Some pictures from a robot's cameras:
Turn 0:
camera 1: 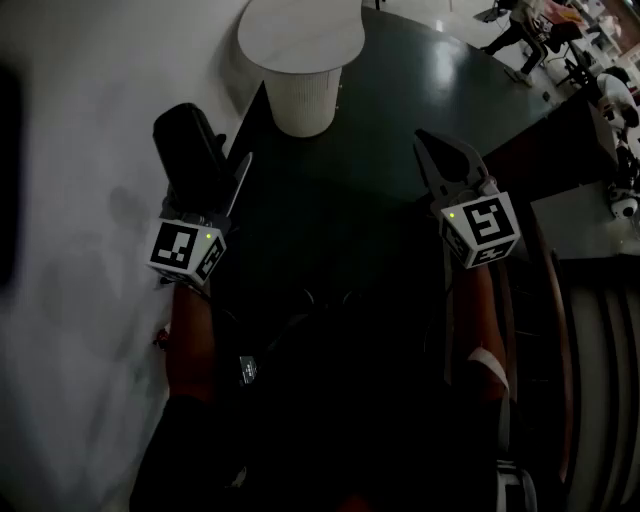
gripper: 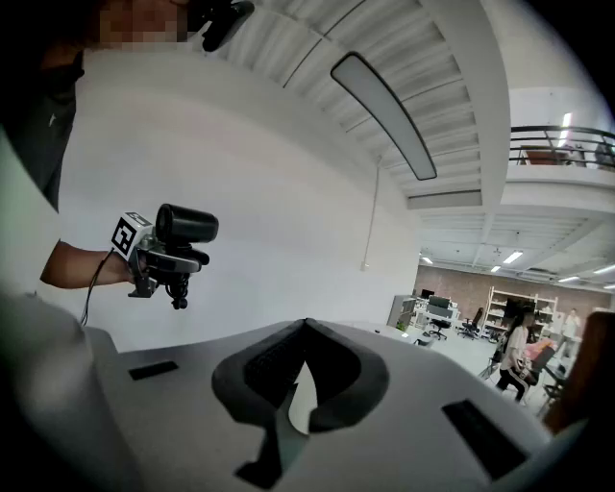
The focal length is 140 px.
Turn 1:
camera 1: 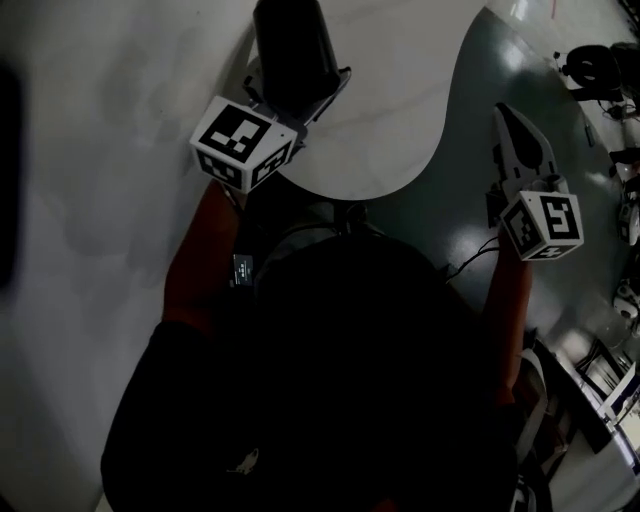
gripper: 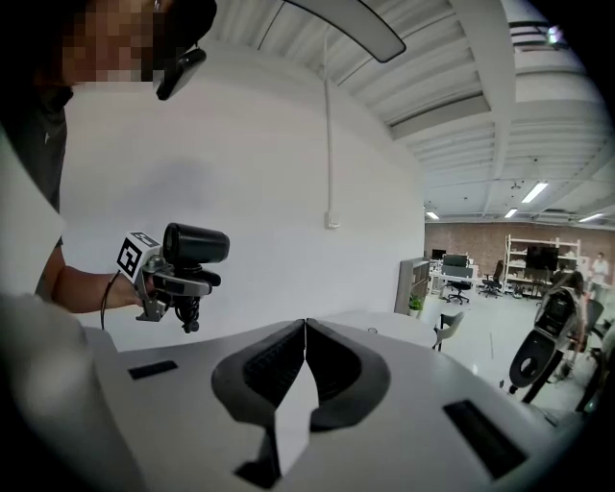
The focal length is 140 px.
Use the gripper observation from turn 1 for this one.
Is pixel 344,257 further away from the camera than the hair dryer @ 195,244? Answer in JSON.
{"result": true}
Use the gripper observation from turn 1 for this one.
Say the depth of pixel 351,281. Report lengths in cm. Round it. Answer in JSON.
{"result_cm": 89}
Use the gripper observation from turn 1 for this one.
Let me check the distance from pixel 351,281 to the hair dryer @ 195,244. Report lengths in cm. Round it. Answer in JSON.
{"result_cm": 85}
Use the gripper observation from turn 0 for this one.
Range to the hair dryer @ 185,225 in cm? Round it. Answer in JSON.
{"result_cm": 24}
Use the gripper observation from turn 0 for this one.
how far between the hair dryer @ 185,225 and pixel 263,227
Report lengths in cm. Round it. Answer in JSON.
{"result_cm": 52}
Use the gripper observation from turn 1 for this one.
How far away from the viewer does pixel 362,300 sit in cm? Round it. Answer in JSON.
{"result_cm": 98}
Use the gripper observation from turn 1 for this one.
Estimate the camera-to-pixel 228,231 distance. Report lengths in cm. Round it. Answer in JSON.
{"result_cm": 51}
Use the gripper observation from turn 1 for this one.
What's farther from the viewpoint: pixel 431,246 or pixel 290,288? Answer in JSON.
{"result": "pixel 431,246"}
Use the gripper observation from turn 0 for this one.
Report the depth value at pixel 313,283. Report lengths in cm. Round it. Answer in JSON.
{"result_cm": 97}
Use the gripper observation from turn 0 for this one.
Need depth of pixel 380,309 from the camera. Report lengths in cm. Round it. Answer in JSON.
{"result_cm": 154}
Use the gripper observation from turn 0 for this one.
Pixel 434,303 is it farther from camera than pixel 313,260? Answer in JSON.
{"result": true}
